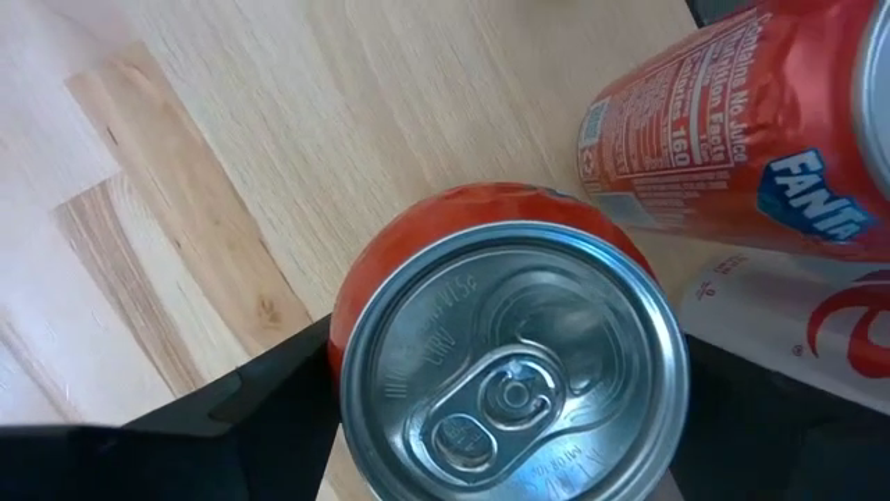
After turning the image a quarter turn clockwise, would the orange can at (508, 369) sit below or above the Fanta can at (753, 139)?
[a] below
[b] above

b

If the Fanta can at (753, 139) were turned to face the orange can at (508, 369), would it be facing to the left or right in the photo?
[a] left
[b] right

a

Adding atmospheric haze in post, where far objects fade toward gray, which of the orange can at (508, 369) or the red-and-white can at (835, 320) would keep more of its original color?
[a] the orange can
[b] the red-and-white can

a

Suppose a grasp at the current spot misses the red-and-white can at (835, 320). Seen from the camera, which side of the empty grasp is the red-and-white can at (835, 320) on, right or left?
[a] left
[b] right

b

